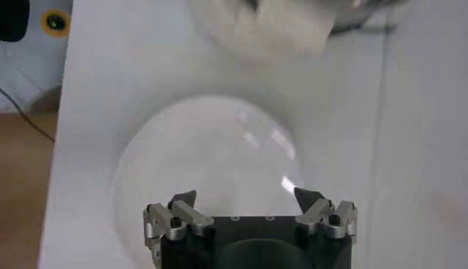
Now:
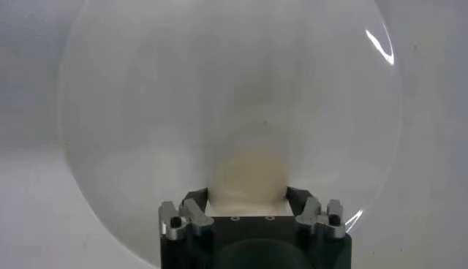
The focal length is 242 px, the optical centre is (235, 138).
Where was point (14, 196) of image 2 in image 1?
[74, 228]
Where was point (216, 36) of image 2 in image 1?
[200, 148]
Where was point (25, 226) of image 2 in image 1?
[76, 247]
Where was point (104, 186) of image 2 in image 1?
[126, 226]
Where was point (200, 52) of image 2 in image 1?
[190, 156]
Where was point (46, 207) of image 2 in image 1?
[89, 236]
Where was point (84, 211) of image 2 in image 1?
[110, 240]
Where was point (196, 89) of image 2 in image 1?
[185, 176]
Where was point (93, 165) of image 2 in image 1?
[123, 214]
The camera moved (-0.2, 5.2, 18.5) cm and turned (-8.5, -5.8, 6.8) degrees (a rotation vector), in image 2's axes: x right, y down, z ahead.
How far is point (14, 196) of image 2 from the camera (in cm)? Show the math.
In image 1: (74, 228)
Lens distortion: small
Without the rotation = (74, 228) rotated by (8.5, 5.8, -6.8) degrees = (122, 200)
Shift in x = 122 - 14 = 108 px
Pixels from centre = 122 - 235 = -113 px
Depth = (focal length * move right - pixels from centre * move ahead) / shift = (242 * (-0.2) - (-113) * 18.5) / 108 = (-48.4 - (-2090.5)) / 108 = 2042.1 / 108 = 18.9 cm
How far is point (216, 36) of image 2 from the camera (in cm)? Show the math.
In image 1: (200, 148)
Lens distortion: small
Without the rotation = (200, 148) rotated by (8.5, 5.8, -6.8) degrees = (224, 115)
Shift in y = 115 - 36 = 79 px
Pixels from centre = 115 - 138 = -23 px
Depth = (focal length * move down - pixels from centre * move ahead) / shift = (242 * 5.2 - (-23) * 18.5) / 79 = (1258.4 - (-425.5)) / 79 = 1683.9 / 79 = 21.3 cm
